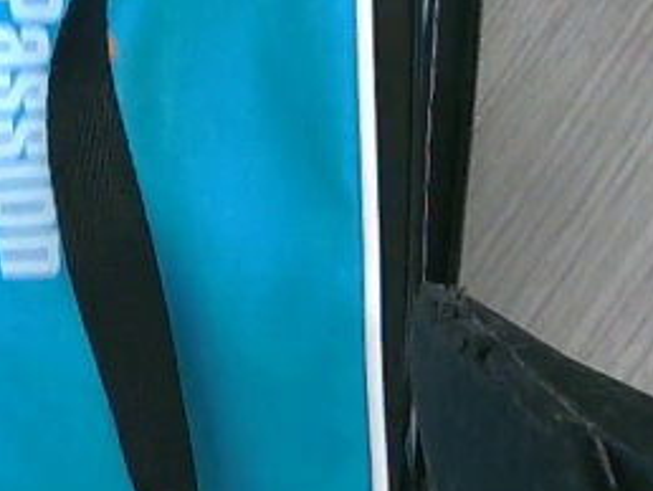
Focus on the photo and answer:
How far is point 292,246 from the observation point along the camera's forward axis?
0.561 ft

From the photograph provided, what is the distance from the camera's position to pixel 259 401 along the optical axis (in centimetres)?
17.6

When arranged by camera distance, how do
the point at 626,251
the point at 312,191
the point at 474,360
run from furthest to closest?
the point at 626,251, the point at 312,191, the point at 474,360

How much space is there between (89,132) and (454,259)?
0.275ft

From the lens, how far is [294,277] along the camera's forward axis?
17.2cm

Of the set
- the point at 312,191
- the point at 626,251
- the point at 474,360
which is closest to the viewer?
the point at 474,360

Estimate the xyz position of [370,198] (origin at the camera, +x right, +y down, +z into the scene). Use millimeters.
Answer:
(7, -8, 169)

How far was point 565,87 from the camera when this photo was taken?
21.8cm

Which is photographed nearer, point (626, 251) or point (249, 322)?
point (249, 322)

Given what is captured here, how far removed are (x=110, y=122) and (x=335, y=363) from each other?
57 millimetres

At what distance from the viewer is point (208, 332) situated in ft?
0.57

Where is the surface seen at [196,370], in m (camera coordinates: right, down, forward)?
(-0.023, 0.022, 0.174)

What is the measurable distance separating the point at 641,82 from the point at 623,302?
0.05m

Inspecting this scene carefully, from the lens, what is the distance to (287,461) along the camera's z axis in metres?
0.18

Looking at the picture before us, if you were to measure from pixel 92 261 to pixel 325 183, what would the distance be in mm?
43

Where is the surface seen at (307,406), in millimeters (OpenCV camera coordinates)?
(-4, 28, 176)

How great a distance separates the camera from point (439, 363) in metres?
0.13

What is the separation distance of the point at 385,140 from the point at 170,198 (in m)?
0.04

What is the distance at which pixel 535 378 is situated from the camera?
0.10m

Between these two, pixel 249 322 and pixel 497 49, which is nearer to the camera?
pixel 249 322

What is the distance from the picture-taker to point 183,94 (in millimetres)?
168

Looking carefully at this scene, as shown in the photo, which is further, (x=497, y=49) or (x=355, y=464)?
(x=497, y=49)
